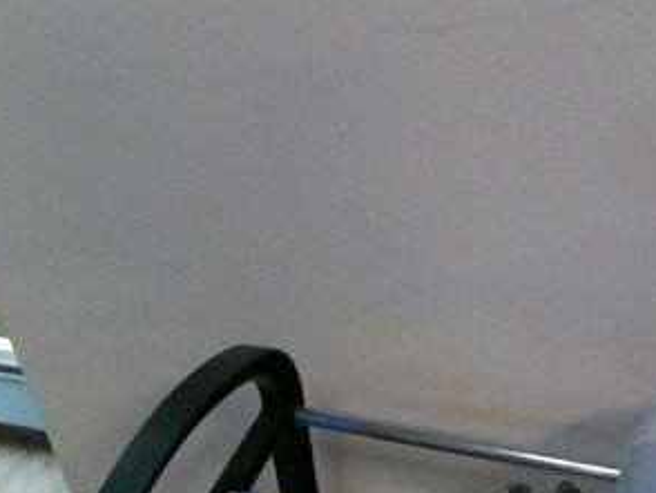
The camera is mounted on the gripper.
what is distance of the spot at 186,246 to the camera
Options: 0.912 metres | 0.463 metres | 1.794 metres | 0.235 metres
0.463 metres
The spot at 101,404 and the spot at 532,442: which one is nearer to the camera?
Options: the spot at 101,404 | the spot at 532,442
the spot at 532,442
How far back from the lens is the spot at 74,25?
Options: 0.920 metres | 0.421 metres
0.421 metres
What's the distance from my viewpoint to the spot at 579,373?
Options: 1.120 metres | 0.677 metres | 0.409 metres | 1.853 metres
0.409 metres
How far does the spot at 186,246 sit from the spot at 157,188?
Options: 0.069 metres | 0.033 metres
0.033 metres
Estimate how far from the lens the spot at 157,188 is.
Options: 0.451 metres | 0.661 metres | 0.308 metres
0.451 metres
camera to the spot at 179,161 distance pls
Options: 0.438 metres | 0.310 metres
0.438 metres
